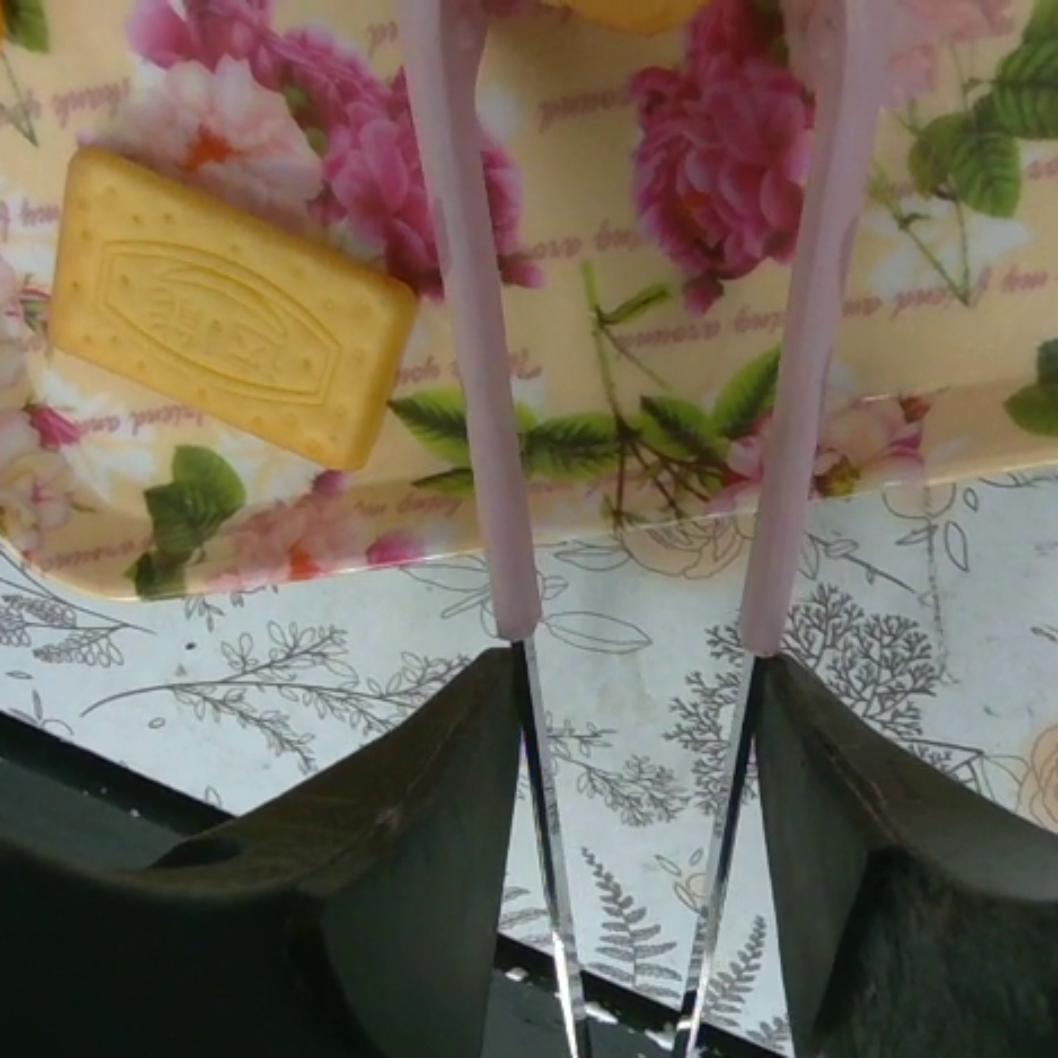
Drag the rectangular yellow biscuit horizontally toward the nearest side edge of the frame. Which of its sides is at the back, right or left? Right
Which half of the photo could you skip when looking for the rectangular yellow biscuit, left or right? Right
